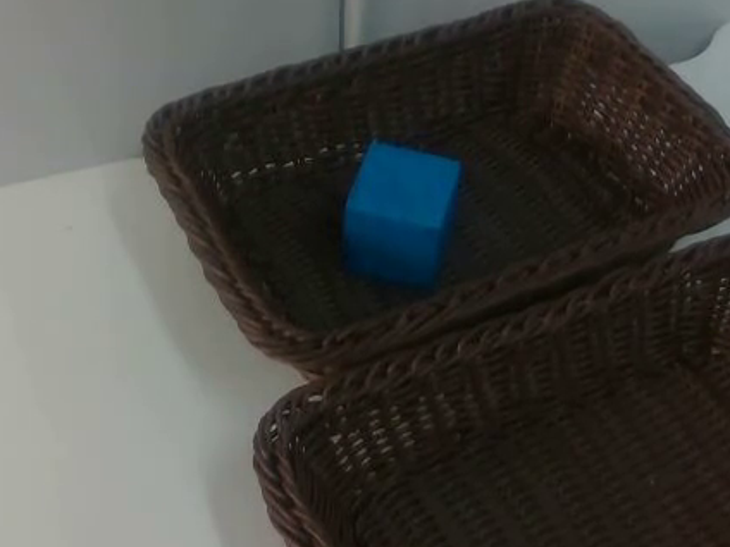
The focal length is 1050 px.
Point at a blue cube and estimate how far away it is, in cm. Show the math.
Position in the image: (400, 212)
Edge pixels: (382, 282), (414, 149)
Span in the image = √((414 - 382)² + (282 - 149)²) = 137 px
Actual span ≈ 7.1 cm
Depth = focal length · actual span / span in the image = 1050 · 7.1 / 137 = 54.4 cm
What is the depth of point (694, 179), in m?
0.585
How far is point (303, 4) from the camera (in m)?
0.606
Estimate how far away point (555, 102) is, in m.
0.650
